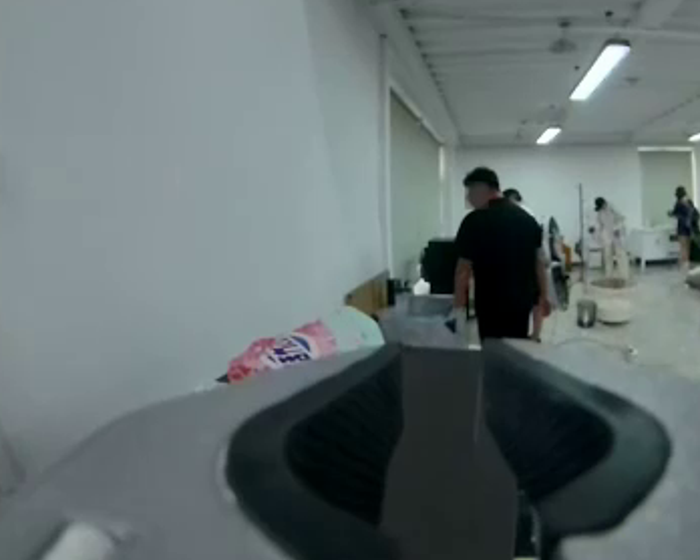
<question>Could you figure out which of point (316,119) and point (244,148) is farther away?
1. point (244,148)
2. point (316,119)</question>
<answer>2</answer>
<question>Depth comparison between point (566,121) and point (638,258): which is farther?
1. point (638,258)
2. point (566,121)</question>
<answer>1</answer>
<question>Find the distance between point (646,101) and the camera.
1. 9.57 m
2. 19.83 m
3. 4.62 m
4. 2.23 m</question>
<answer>4</answer>
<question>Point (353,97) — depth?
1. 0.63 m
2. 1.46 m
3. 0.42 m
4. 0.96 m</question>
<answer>2</answer>
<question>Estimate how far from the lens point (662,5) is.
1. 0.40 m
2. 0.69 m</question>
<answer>2</answer>
